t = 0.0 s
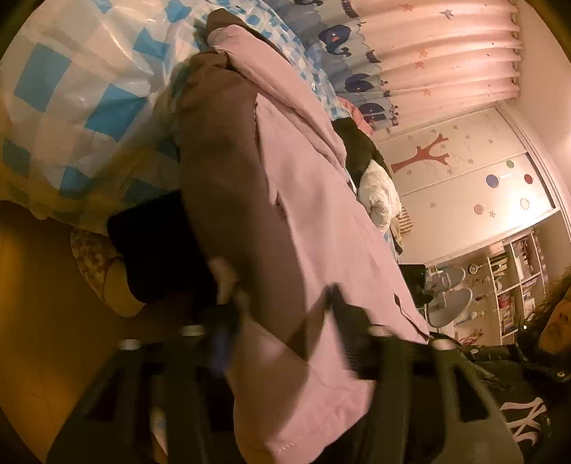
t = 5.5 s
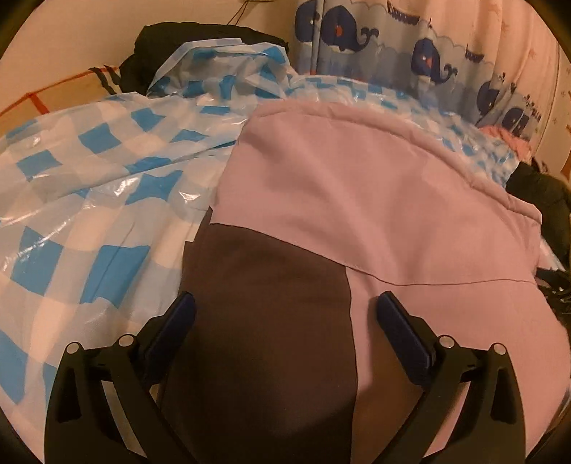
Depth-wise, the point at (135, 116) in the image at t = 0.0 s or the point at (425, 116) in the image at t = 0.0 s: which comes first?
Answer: point at (135, 116) in the image at t = 0.0 s
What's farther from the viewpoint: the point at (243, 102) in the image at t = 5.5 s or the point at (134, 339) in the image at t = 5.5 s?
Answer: point at (243, 102) in the image at t = 5.5 s
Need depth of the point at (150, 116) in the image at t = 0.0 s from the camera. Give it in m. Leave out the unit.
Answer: 0.20
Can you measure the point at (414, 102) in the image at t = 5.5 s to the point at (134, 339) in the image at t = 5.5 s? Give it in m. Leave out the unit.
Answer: 0.99
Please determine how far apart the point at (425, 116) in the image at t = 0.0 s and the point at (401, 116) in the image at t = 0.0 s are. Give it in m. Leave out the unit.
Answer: 0.28
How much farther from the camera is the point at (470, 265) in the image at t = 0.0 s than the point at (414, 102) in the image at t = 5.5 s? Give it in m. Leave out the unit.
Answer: 1.19
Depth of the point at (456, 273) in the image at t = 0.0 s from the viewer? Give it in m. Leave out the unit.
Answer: 1.23
